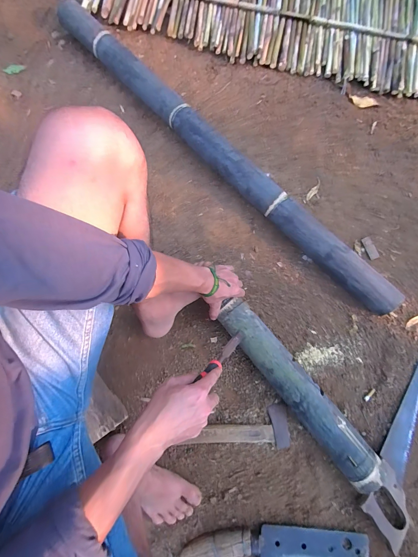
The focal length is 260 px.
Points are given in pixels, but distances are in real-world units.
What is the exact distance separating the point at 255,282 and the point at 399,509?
0.56 meters

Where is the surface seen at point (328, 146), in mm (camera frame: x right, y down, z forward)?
(373, -411, 822)

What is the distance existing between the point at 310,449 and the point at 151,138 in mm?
942

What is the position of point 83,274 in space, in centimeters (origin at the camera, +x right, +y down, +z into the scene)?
(-13.8, -0.4, 29.3)

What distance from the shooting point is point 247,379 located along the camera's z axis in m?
0.65

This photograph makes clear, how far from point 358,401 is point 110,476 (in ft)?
1.90

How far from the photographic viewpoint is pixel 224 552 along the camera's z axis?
0.53 metres

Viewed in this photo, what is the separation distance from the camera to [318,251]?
68.4 cm

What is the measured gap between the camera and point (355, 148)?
0.82m

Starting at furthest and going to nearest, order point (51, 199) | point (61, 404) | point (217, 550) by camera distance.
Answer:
1. point (217, 550)
2. point (61, 404)
3. point (51, 199)

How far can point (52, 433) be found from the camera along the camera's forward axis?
1.241 feet

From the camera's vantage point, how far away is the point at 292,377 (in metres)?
0.57

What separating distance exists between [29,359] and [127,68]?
0.83 metres

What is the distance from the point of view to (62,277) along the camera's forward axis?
0.27 m

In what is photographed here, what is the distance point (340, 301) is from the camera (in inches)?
27.97

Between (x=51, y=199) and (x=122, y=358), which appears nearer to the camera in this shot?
(x=51, y=199)

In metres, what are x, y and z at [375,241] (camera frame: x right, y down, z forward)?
(0.479, -0.106, 0.755)

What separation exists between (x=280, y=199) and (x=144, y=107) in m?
0.53

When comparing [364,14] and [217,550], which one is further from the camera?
[364,14]

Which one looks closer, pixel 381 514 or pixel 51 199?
pixel 51 199

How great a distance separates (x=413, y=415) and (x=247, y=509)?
437 mm

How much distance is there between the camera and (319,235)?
67.3 centimetres

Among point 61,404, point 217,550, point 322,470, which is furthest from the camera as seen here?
point 322,470
